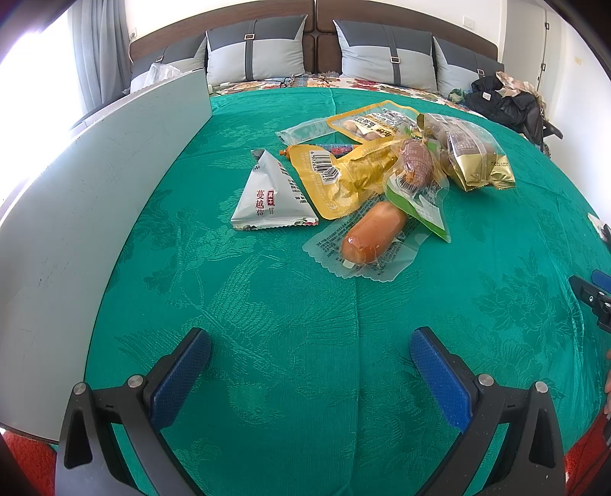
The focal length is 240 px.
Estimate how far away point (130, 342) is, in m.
0.106
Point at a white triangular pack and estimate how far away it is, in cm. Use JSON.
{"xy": [272, 200], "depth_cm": 14.4}
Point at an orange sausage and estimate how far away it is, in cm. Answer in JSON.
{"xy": [372, 235], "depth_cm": 13.3}
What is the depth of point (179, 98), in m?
0.213
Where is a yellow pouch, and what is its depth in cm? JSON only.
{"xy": [338, 185], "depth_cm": 16.7}
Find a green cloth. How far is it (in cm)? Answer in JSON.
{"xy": [312, 398], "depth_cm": 9.4}
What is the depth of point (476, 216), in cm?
17.0
